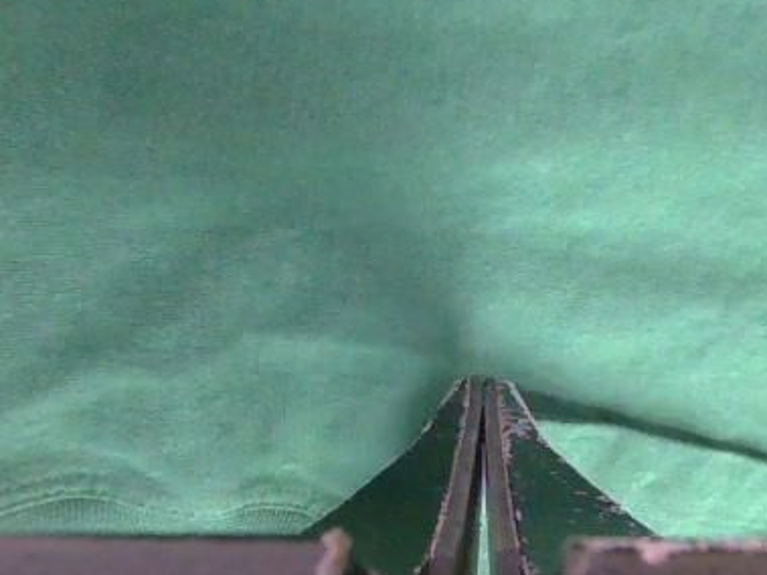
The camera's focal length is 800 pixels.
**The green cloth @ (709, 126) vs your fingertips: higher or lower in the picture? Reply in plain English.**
The green cloth @ (709, 126) is higher in the picture.

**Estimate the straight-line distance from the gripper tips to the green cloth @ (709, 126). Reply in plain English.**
Straight-line range from the fingertips to the green cloth: 2.6 inches.

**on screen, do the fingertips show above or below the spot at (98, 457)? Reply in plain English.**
In the picture, the fingertips are above the spot at (98, 457).

